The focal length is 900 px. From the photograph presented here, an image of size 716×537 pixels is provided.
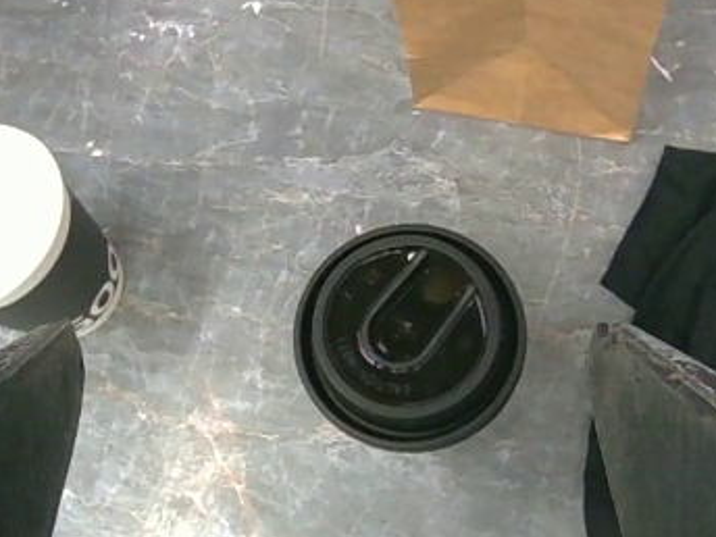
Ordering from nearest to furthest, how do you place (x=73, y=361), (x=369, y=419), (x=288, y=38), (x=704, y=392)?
1. (x=704, y=392)
2. (x=73, y=361)
3. (x=369, y=419)
4. (x=288, y=38)

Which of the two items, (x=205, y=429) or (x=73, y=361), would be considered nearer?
(x=73, y=361)

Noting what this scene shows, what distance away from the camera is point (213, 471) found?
45.1 centimetres

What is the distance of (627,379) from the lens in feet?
0.426

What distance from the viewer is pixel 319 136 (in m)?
0.503

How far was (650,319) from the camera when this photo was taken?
0.432 meters

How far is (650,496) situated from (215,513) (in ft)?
1.156

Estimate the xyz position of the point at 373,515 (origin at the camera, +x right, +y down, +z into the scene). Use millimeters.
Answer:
(7, 118, 434)

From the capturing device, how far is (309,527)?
437mm

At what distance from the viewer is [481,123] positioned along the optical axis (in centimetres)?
49.2

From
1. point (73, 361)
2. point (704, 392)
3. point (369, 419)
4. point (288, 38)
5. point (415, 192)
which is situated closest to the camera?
point (704, 392)

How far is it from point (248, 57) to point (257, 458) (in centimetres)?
23.2

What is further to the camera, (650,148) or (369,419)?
(650,148)

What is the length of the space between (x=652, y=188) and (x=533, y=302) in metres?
0.085

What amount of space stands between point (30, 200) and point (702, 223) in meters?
0.314

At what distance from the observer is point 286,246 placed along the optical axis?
48.5cm

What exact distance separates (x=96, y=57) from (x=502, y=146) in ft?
0.823

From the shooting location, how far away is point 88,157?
519 mm

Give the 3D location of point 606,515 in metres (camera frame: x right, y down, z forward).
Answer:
(0.103, 0.103, 0.380)

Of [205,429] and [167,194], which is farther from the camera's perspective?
[167,194]

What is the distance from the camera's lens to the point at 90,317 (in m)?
0.467

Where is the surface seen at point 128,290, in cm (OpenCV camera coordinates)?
(-12.6, 1.2, 48.9)

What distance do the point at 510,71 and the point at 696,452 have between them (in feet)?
1.188
